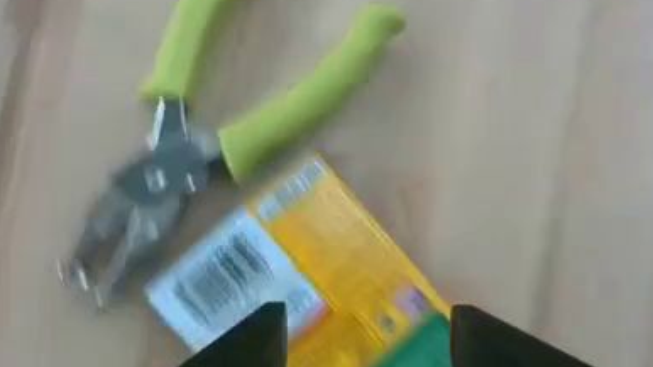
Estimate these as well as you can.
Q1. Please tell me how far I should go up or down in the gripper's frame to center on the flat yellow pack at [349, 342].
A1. down by 1.5 inches

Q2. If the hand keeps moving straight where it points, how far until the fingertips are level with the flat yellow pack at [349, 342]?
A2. 2.1 inches

